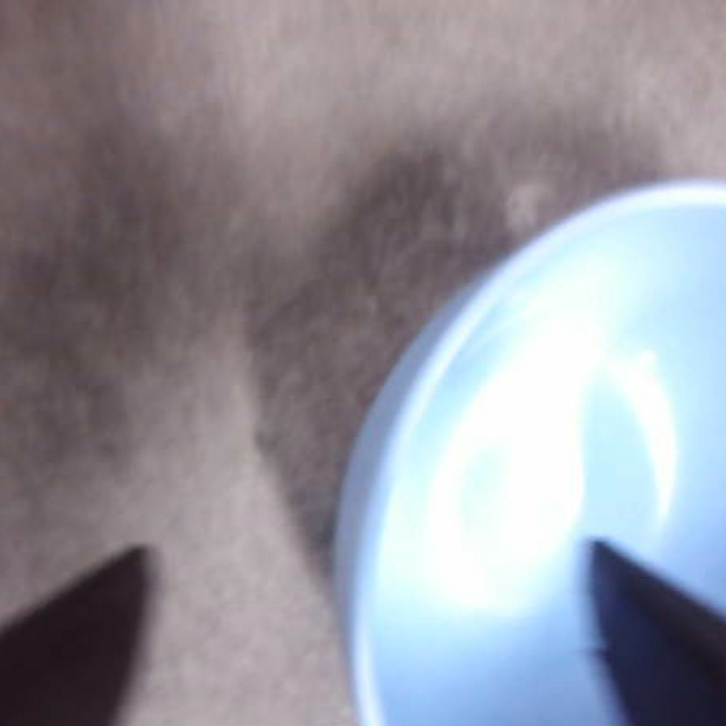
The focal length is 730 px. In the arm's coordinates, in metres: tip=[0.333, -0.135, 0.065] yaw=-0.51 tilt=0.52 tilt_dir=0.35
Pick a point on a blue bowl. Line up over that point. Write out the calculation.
Blue bowl: pixel (649, 384)
Going straight down, the gripper lands at: (337, 540)
Error right in the image ≈ 0.081 m
Error up in the image ≈ 0.032 m
Image right, in the arm's axes = (cos(yaw), sin(yaw)) = (cos(-0.51), sin(-0.51)) = (0.873, -0.488)
Image up, in the arm's axes = (-sin(yaw), cos(yaw)) = (0.488, 0.873)
Move = error right · image right + error up · image up = 0.081 · (0.873, -0.488) + 0.032 · (0.488, 0.873) = (0.086, -0.012) m
New position = tip + move = (0.333, -0.135) + (0.086, -0.012) = (0.419, -0.147) m
Length of the move = √(0.086² + (-0.012)²) = 0.087 m
Already lined up (within 0.02 m)? 0.087 ≥ 0.02, so no
